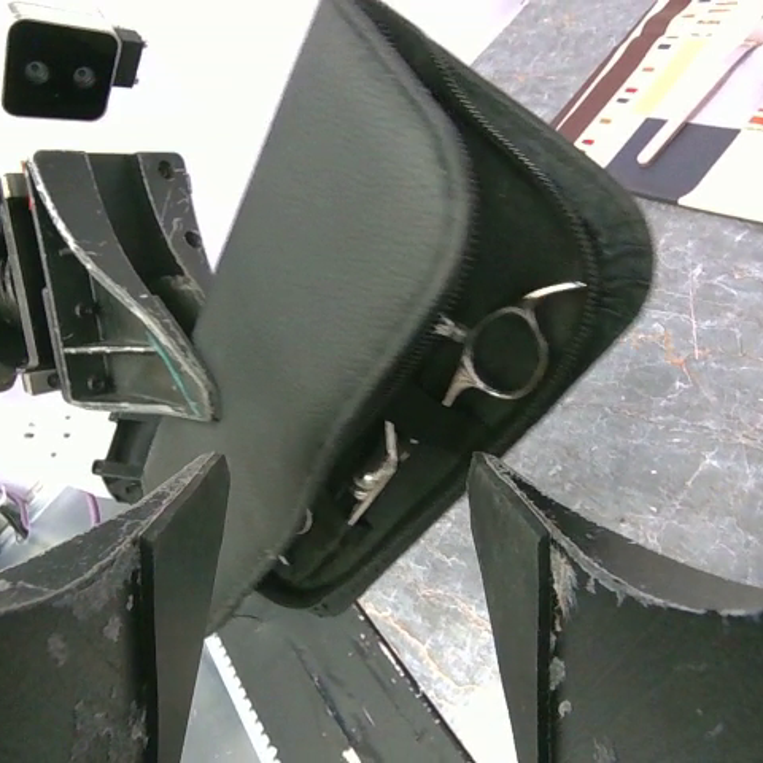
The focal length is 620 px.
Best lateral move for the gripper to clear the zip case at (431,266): left.
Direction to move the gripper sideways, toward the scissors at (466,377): right.
